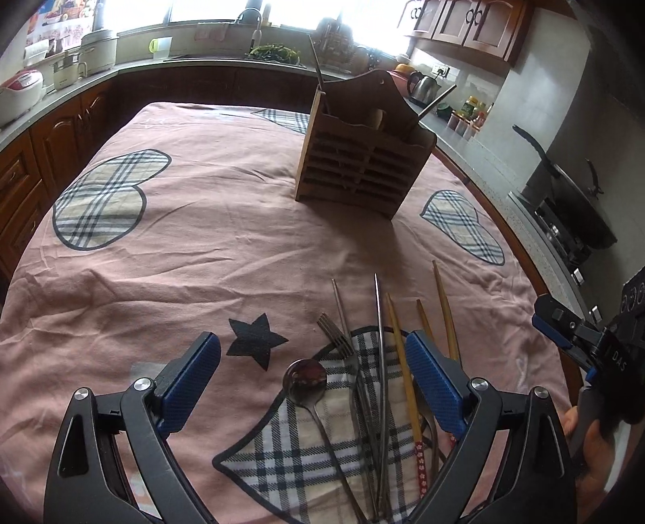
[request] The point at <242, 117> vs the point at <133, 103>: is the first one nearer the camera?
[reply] yes
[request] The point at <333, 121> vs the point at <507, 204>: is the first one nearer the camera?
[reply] yes
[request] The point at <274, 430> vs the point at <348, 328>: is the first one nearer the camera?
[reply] yes
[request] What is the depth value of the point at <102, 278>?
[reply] 0.163 m, roughly.
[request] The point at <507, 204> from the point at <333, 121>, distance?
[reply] 0.501 m or so.
